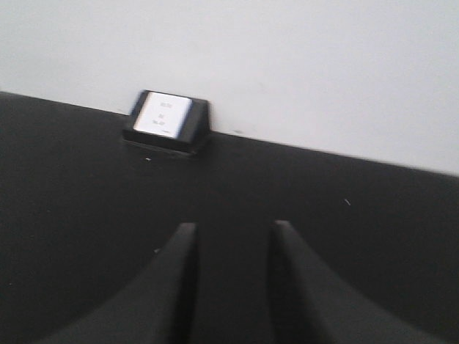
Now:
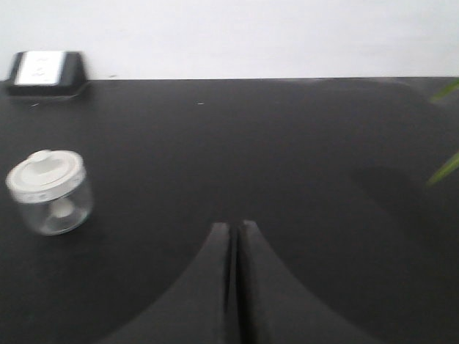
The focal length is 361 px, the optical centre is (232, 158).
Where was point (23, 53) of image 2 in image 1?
[148, 93]
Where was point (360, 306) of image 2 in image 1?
out of view
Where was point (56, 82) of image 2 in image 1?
[176, 136]
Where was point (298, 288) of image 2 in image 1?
on the gripper
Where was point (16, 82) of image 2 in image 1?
[135, 127]
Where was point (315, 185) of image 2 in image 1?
out of view
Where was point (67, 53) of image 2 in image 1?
[193, 101]
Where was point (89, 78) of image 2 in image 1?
[213, 129]
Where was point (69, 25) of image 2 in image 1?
[202, 70]
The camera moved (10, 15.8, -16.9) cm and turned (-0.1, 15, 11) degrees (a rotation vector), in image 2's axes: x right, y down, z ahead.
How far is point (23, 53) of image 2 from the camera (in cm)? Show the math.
Match in image 1: (148, 93)
Lens distortion: small
Corrected for the turn = (148, 93) rotated by (0.1, -15, -11) degrees = (27, 114)
Shift in y = 114 - 53 = 61 px
Pixels from centre = 114 - 158 = -44 px
Depth = (focal length * move down - pixels from centre * move ahead) / shift = (361 * 15.8 - (-44) * (-16.9)) / 61 = (5703.8 - 743.6) / 61 = 4960.2 / 61 = 81.3 cm
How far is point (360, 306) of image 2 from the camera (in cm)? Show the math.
Match in image 1: out of view, so can't triangulate
Depth by eye ≈ 37.0 cm
